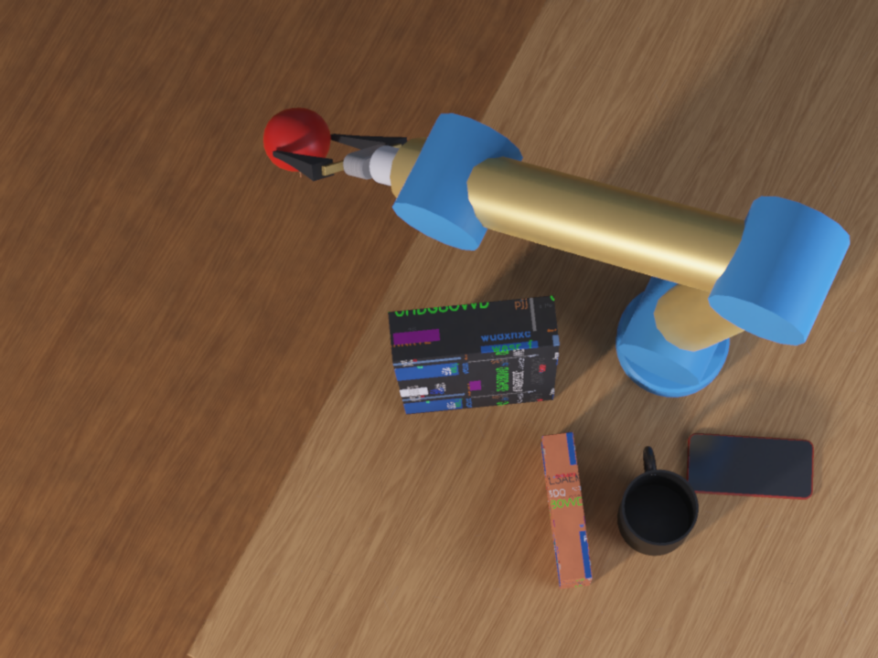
From the lens, the phone @ x=750, y=466 is about 2.38 m away.
The distance from the camera to pixel x=667, y=619 comes out to 2.35 m.
The camera is separated from the box @ x=566, y=510 by 2.30 m.
Given pixel x=422, y=281 and pixel x=217, y=334, the farther one from the lens is pixel x=217, y=334.
The range from the camera to the mug @ x=657, y=510 is 2.38 m.
Pixel x=551, y=245 sits 2.08 m from the camera.
The camera sees pixel x=571, y=520 at a depth of 2.30 m.
Relative to the camera, pixel x=841, y=504 sits at a depth of 2.38 m.
